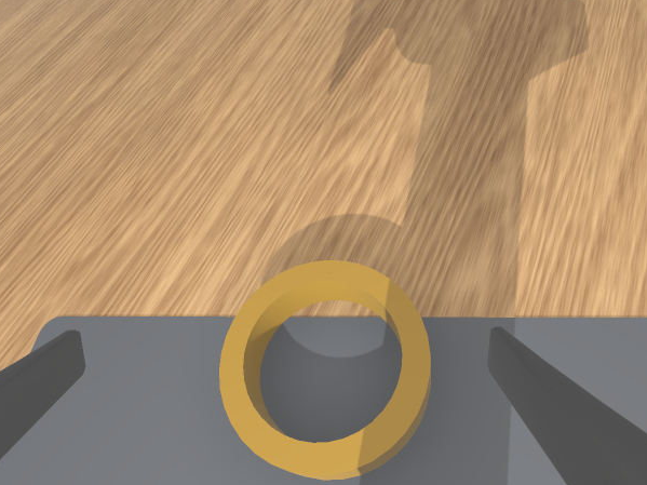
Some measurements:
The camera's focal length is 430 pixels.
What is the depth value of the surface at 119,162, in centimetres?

Depth: 35.0 centimetres.

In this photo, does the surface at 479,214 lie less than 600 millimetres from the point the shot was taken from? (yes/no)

yes

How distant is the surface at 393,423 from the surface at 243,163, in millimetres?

~211 millimetres

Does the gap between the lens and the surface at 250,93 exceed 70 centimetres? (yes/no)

no

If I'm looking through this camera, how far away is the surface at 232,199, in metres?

Looks like 0.301 metres.

